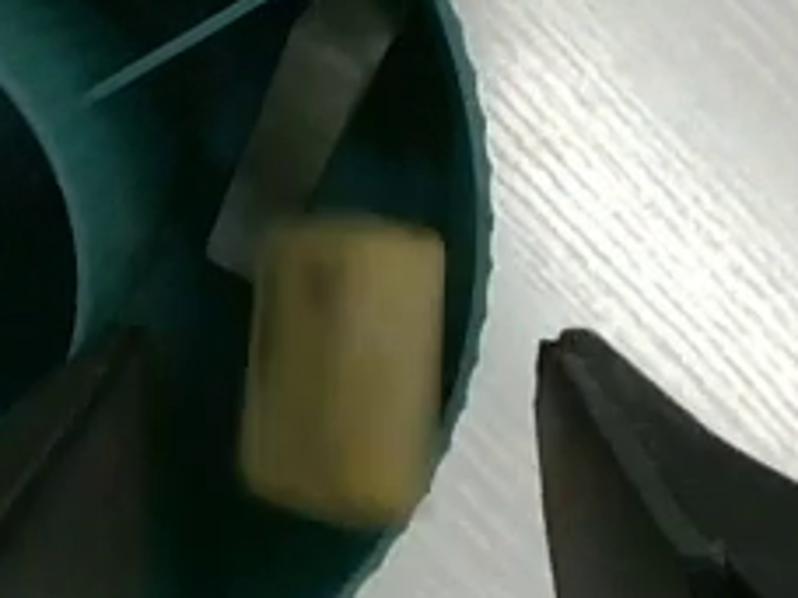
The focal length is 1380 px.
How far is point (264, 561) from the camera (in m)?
0.184
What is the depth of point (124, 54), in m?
0.188
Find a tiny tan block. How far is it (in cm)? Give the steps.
Pixel: (351, 288)
Edge pixels: (330, 524), (360, 218)
Size in pixels = sqrt((360 - 330)^2 + (524 - 218)^2) = 307 px
Real size ≈ 3.5 cm
Distance from the camera = focal length * real size / size in pixels = 1380 * 3.5 / 307 = 15.7 cm
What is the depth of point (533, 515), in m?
0.270
